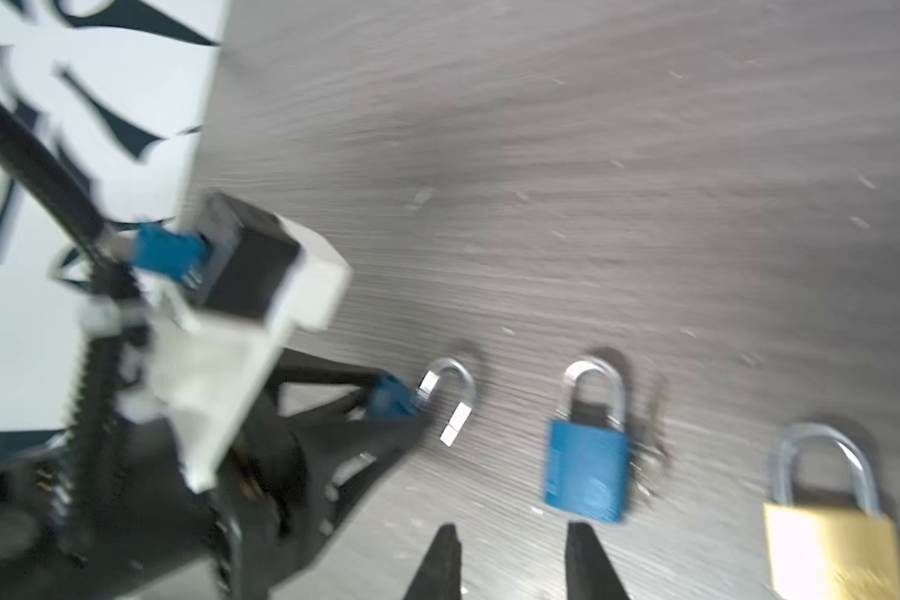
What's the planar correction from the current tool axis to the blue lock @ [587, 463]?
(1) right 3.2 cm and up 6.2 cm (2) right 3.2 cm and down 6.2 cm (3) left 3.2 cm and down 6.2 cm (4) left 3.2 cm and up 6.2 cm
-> (2)
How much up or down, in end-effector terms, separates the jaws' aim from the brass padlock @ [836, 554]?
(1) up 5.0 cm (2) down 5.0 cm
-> (2)
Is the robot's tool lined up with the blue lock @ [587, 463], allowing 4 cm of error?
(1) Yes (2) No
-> (2)
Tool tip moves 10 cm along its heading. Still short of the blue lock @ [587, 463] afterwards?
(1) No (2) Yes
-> (1)
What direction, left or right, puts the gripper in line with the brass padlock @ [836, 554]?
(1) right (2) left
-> (1)
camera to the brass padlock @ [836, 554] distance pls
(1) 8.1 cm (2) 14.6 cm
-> (2)
